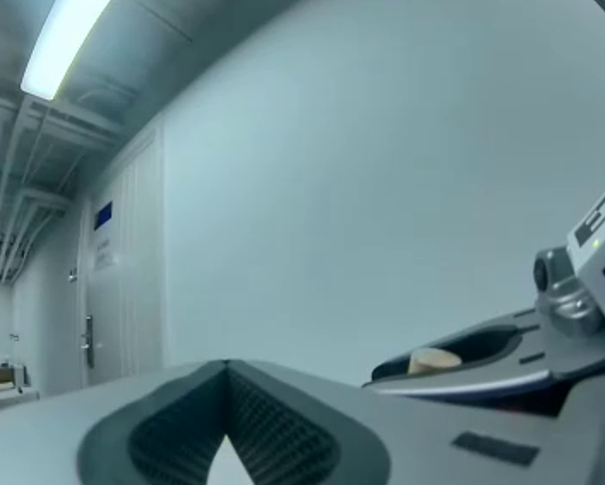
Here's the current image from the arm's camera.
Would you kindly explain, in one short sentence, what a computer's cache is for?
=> A cache keeps frequently used data close at hand so it can be accessed faster.
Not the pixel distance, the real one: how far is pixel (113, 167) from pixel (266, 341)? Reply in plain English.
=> A string stretched from pixel (113, 167) to pixel (266, 341) would measure 1289 millimetres.
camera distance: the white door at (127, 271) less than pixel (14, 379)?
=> yes
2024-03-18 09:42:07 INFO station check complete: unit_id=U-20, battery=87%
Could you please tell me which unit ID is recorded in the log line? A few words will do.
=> Unit ID U-20
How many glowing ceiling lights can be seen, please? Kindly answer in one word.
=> One
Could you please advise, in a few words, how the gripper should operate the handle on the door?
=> Grip it gently, then turn
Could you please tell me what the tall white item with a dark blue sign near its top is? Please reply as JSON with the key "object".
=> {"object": "door"}
